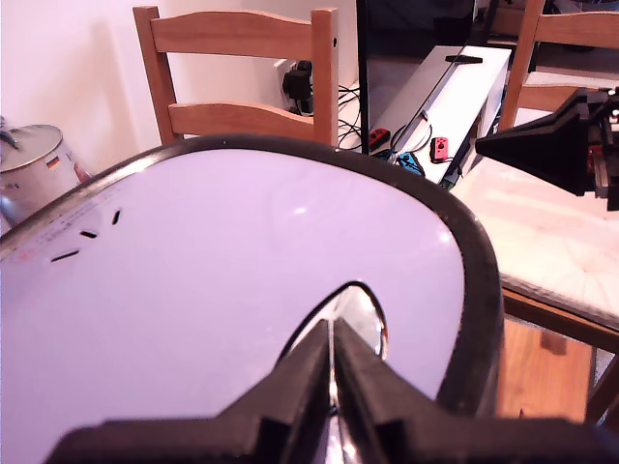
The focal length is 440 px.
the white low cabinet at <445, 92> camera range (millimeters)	1016
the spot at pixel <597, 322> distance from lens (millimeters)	521
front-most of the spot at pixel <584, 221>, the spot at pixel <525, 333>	spot at pixel <525, 333>
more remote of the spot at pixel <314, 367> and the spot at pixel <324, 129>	spot at pixel <324, 129>
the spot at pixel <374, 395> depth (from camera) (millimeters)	86
